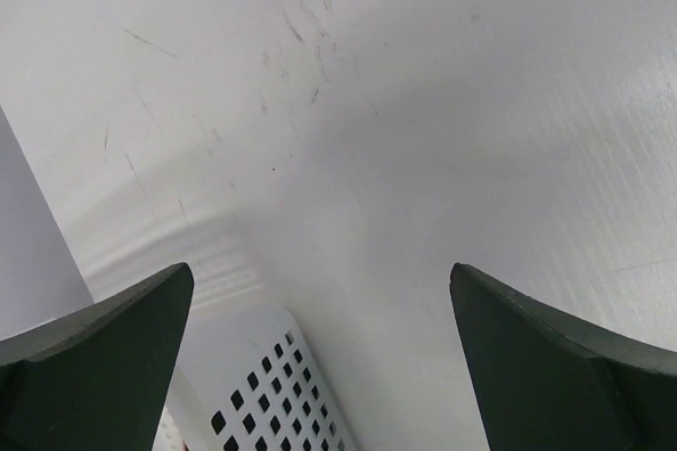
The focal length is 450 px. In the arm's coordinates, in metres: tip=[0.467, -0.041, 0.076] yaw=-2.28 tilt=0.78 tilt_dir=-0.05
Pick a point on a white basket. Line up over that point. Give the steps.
White basket: pixel (251, 406)
Going straight down, the gripper lands at: (389, 226)
Error right in the picture ≈ -0.036 m
Error up in the picture ≈ -0.072 m
Picture right, in the arm's axes = (cos(yaw), sin(yaw)) = (cos(-2.28), sin(-2.28)) = (-0.651, -0.759)
Picture up, in the arm's axes = (-sin(yaw), cos(yaw)) = (0.759, -0.651)
Move = error right × picture right + error up × picture up = -0.036 × (-0.651, -0.759) + (-0.072) × (0.759, -0.651) = (-0.031, 0.074) m
New position = tip + move = (0.467, -0.041) + (-0.031, 0.074) = (0.436, 0.033) m
Length of the move = √((-0.031)² + 0.074²) = 0.080 m
Lined up to begin with (within 0.02 m)? 0.080 ≥ 0.02, so no
